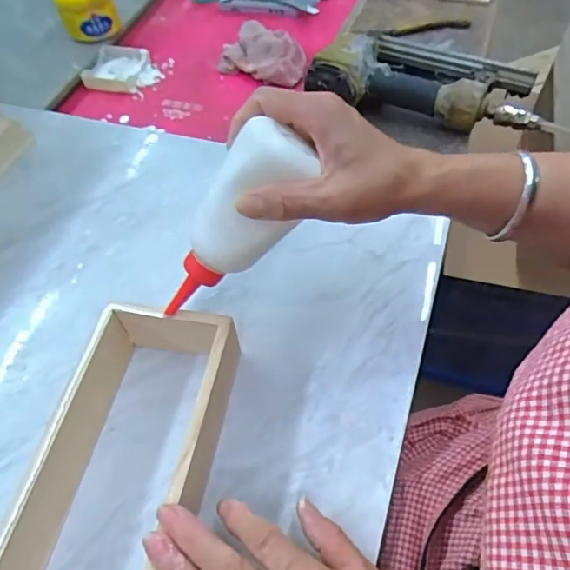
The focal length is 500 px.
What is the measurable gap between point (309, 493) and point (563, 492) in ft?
0.710

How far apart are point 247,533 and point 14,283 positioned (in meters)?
0.331

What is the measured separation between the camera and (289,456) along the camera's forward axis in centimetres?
36.7

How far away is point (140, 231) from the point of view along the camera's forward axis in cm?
50.1

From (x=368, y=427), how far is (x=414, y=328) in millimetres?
94

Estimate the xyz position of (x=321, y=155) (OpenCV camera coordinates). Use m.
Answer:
(0.022, -0.080, 0.308)

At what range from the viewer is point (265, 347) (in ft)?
1.391

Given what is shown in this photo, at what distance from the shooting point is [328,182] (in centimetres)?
30.1

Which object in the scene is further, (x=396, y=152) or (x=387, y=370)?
(x=387, y=370)

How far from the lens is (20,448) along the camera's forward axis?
0.385 metres

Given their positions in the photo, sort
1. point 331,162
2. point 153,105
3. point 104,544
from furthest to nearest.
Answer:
point 153,105 > point 104,544 > point 331,162

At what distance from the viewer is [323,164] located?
0.306 meters

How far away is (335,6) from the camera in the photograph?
76.9cm

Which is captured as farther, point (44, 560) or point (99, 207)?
point (99, 207)

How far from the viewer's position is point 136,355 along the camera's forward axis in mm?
423

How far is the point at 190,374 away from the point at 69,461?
10.8 centimetres

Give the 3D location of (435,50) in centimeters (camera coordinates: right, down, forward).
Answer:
(19.5, -30.3, 64.9)

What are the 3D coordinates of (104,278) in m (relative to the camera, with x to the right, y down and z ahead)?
(-0.169, -0.006, 0.469)

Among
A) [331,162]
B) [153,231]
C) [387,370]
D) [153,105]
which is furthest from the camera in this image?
[153,105]

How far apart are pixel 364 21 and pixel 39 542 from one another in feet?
2.384

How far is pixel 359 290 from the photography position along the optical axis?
1.458ft

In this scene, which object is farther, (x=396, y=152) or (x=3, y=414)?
(x=3, y=414)

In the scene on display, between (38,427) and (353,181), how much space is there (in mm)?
307
